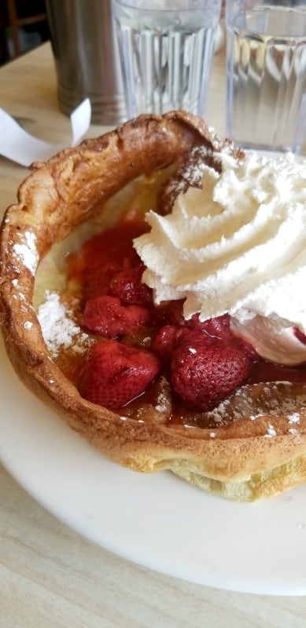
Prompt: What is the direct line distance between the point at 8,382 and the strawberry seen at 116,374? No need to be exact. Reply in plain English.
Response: roughly 5 cm

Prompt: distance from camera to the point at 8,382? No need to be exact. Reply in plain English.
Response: 34 cm.

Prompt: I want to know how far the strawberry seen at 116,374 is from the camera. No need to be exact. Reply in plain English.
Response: The camera is 32 cm from the strawberry seen at 116,374.

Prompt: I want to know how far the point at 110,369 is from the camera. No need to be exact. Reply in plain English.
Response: Roughly 32 cm.

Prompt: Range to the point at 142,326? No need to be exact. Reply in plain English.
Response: Its depth is about 36 cm.

